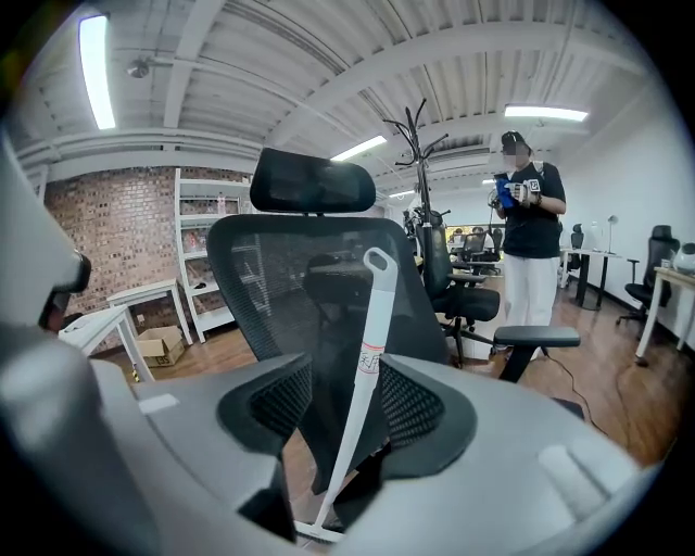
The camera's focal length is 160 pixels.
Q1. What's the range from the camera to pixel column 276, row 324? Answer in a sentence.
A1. Pixel column 276, row 324 is at a depth of 243 mm.

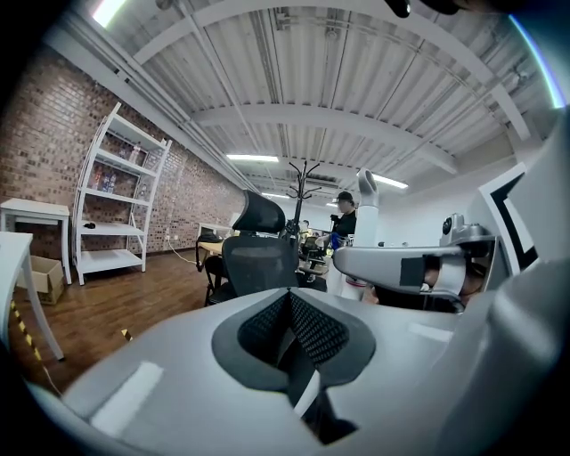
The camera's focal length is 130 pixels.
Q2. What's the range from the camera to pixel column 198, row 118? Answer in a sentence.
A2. Pixel column 198, row 118 is at a depth of 1865 mm.

